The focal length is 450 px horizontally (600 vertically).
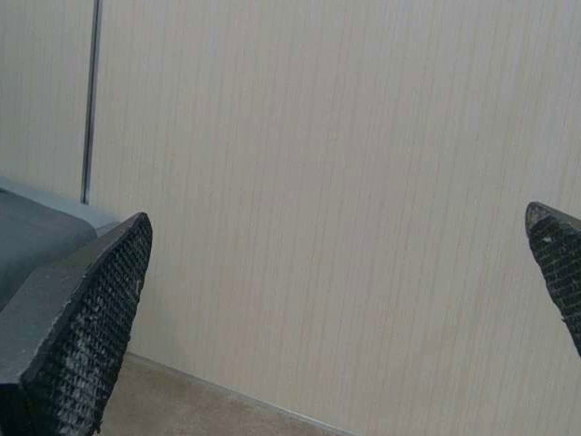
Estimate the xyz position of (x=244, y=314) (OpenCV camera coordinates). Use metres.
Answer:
(-0.110, 0.180, 1.138)

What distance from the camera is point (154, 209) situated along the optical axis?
1.17 meters

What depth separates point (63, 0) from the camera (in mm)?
1155

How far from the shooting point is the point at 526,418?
0.99 metres

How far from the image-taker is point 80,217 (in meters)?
1.11

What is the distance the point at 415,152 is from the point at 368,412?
475 mm

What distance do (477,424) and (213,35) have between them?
2.966ft

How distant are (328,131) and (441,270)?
0.34 m

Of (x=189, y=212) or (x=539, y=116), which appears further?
(x=189, y=212)

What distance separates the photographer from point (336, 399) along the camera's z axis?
1104 mm

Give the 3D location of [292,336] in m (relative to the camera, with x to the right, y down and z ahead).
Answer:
(0.007, 0.217, 1.113)

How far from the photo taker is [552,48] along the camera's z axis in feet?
2.92

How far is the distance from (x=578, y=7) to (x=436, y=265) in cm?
47.3

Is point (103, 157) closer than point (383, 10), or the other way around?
point (383, 10)

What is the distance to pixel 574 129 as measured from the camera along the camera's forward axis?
0.90m

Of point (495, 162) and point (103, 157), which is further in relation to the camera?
point (103, 157)

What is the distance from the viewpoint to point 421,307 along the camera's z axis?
1021 mm

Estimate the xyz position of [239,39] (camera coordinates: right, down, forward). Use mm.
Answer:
(-116, -309, 1056)

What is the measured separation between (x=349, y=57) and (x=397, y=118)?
14.7 centimetres

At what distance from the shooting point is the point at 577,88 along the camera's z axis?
2.905ft

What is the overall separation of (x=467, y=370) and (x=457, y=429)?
0.363 feet
